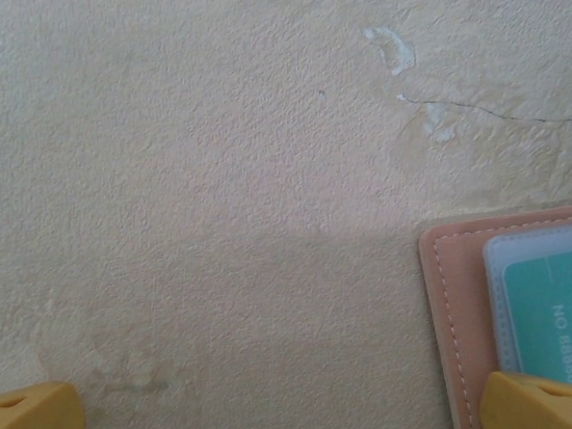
The teal credit card at x=557, y=293 lies roughly 7.0 cm from the fingertips.
To center the card holder at x=450, y=248 on the tool axis, the gripper moves 4.4 cm to the right and 2.7 cm up.
The forward offset of the card holder at x=450, y=248 from the gripper's fingertips along the gripper's pointing direction is 2.2 cm.
